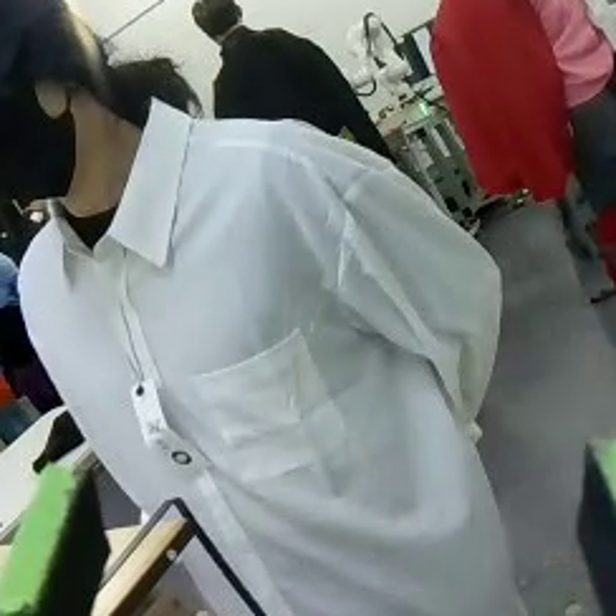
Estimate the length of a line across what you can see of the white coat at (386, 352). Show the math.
Physical span ≈ 40.7 cm
Edge pixels: (207, 531), (485, 255)
Apparent span = √((485 - 207)² + (531 - 255)²) = 392 px
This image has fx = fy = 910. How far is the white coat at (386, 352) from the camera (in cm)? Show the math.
Distance = focal length × physical span / apparent span = 910 × 40.7 / 392 = 94.5 cm
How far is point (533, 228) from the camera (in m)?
4.594
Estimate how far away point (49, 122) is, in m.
0.862
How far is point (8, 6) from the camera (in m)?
0.838
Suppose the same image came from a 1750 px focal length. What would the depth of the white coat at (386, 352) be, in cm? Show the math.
Distance = focal length × physical span / apparent span = 1750 × 40.7 / 392 = 181.7 cm
